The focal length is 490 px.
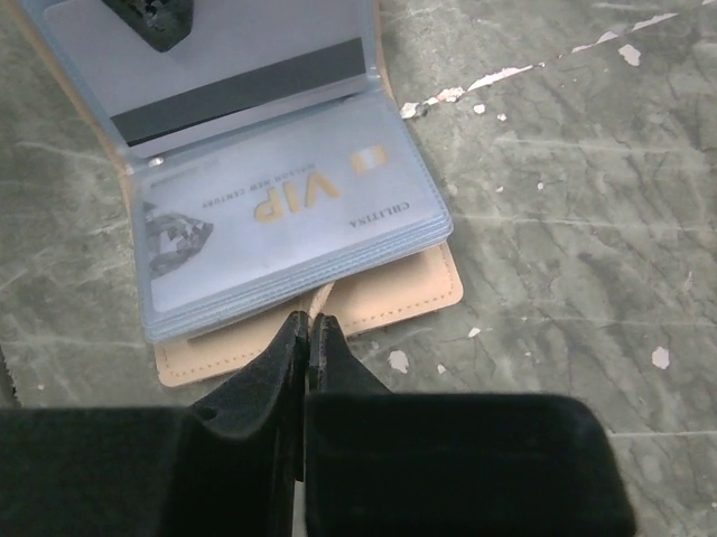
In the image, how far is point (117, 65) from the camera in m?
0.14

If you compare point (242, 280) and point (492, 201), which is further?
point (492, 201)

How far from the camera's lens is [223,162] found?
16.3 centimetres

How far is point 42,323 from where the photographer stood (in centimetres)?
17.0

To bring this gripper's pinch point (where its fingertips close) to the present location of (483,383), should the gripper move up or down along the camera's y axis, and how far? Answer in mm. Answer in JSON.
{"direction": "down", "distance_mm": 23}

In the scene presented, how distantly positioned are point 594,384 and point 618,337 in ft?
0.06

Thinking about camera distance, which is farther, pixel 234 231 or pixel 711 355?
pixel 711 355

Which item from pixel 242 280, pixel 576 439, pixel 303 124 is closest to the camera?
pixel 576 439

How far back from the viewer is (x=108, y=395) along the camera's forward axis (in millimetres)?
170

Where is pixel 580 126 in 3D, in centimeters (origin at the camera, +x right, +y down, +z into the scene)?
(8.2, -5.2, 18.2)

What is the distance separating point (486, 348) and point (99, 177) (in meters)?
0.15

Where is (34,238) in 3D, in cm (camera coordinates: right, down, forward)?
(-11.9, -1.1, 17.1)

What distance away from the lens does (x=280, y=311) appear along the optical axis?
0.17 meters

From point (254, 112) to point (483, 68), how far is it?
86mm

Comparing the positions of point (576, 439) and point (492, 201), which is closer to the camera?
point (576, 439)

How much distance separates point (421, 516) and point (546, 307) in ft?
0.54

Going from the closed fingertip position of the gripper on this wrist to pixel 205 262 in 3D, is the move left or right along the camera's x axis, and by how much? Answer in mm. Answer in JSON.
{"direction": "left", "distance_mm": 34}

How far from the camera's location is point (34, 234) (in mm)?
171

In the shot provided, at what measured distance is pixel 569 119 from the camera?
0.18m

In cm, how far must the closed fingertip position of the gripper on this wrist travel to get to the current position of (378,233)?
3.4

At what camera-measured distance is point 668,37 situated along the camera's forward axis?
0.18 metres

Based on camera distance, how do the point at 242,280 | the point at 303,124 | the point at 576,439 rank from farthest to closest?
the point at 303,124 → the point at 242,280 → the point at 576,439

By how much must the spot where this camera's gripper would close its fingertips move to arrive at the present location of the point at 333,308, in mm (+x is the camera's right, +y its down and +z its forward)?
(4, -4, 21)

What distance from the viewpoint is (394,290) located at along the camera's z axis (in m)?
0.17

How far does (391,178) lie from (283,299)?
0.164ft

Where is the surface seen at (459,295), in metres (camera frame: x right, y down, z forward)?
(0.035, 0.010, 0.173)

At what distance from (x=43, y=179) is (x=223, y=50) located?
0.285 ft
